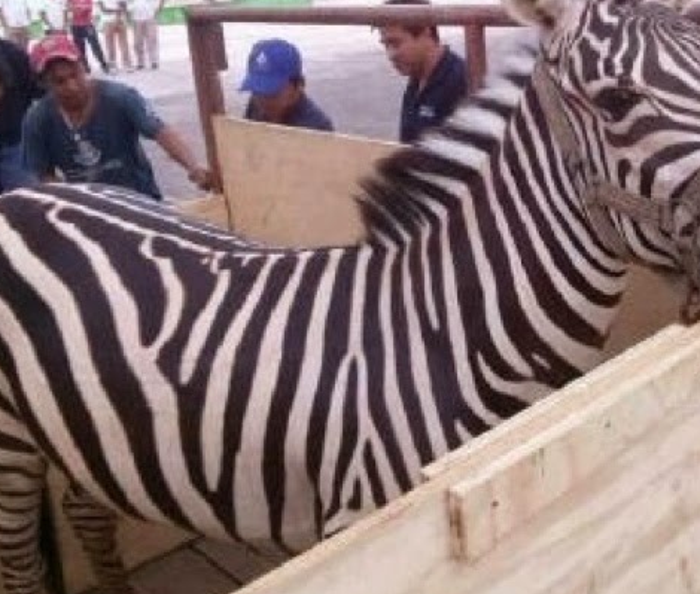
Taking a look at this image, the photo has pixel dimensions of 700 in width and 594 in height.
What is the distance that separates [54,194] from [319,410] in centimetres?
105

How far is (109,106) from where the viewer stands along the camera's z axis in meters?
3.97

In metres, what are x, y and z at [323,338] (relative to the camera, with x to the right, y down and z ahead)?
(-0.06, 0.09, 2.11)

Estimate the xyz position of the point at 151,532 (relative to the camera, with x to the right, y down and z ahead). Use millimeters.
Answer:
(-676, 802, 3365)

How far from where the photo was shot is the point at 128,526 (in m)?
3.31

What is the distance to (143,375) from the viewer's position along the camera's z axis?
87.7 inches

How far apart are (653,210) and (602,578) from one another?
705 mm

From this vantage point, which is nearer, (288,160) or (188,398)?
(188,398)

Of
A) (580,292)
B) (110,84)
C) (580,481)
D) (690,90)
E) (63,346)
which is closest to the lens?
(580,481)

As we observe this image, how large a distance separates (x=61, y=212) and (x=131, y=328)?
18.2 inches

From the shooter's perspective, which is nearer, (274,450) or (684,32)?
(684,32)

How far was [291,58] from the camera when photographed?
147 inches

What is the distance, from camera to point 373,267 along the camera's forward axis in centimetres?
217

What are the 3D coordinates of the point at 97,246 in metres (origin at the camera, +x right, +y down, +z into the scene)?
(-0.62, -0.13, 2.43)

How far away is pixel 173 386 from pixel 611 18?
122 cm

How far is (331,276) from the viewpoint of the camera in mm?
2201

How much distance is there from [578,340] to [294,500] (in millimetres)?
737

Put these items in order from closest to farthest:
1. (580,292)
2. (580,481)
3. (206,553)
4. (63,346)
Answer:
(580,481)
(580,292)
(63,346)
(206,553)

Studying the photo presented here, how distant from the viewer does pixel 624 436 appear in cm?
123

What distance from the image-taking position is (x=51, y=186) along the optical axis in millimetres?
2690

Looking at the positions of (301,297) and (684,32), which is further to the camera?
(301,297)

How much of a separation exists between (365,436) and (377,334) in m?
0.22

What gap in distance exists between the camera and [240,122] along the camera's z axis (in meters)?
3.66
